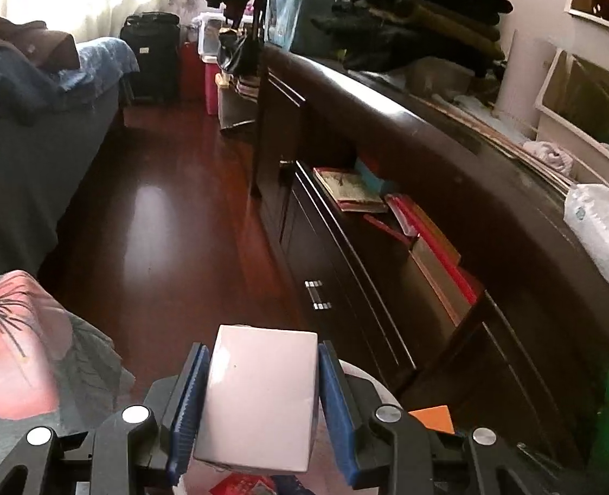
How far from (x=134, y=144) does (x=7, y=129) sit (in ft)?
4.319

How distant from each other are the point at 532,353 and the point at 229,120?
192.7 centimetres

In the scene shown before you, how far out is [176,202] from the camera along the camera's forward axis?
1.282 m

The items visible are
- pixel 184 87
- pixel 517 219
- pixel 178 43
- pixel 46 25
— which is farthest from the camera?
pixel 184 87

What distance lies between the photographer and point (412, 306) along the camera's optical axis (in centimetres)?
50.6

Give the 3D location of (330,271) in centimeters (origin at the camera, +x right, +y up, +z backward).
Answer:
(5.2, -4.7, -66.3)

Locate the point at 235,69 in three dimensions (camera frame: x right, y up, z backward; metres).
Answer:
(-0.293, 0.833, -1.361)

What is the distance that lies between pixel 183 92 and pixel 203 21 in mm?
695

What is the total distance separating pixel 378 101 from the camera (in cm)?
44.9

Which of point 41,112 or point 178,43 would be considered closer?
point 41,112

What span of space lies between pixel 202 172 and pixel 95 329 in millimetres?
1309

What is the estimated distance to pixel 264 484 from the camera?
38.5 centimetres

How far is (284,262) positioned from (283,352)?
2.886 ft

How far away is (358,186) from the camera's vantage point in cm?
76.3

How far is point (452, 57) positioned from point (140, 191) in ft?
4.182

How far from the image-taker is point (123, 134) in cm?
175.5

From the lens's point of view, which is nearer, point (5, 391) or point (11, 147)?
point (5, 391)

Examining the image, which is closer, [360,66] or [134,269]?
[360,66]

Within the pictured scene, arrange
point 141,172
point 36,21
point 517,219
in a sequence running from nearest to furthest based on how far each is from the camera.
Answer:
point 517,219 < point 36,21 < point 141,172

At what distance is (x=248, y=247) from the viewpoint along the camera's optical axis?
1145 mm

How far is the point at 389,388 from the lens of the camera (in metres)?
0.455

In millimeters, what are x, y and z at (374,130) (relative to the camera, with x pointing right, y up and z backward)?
(107, 174, -468)

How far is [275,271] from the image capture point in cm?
108.2
